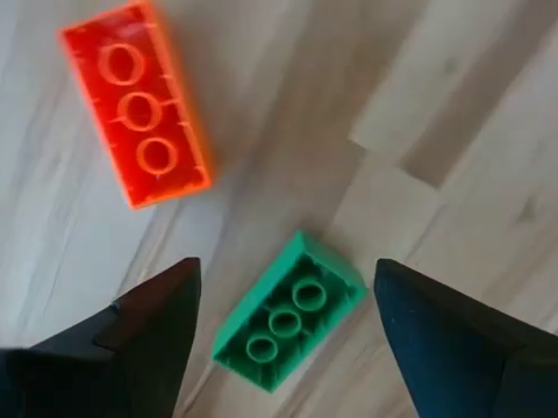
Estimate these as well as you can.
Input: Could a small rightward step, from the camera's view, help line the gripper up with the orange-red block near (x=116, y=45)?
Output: No
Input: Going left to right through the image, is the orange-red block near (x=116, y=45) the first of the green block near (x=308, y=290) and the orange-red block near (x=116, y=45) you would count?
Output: Yes
